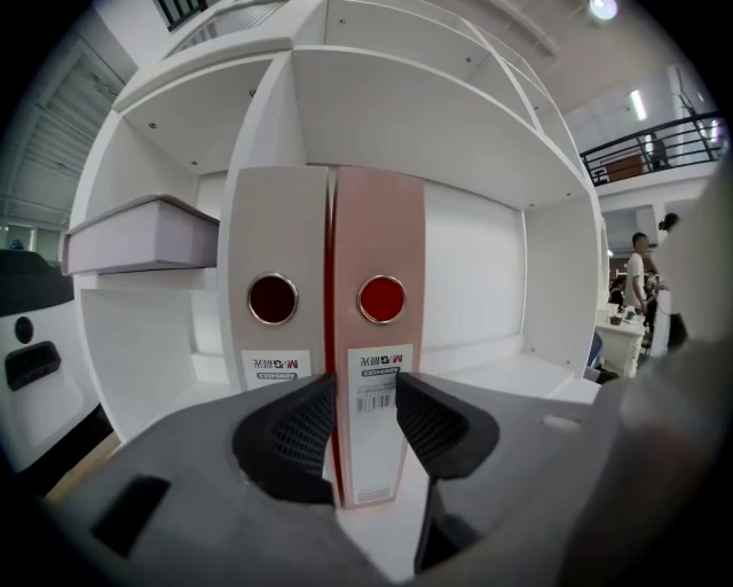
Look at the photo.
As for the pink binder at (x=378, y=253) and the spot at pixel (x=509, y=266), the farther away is the spot at pixel (x=509, y=266).
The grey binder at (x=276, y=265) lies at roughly 9.0 centimeters from the camera.
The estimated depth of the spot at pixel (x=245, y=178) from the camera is 8.3 centimeters.
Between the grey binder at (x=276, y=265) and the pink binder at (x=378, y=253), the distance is 6.2 centimeters.
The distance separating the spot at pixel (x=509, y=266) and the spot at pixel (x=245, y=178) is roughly 63.6 centimeters.
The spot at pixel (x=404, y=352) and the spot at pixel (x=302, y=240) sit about 9.8 centimeters from each other.
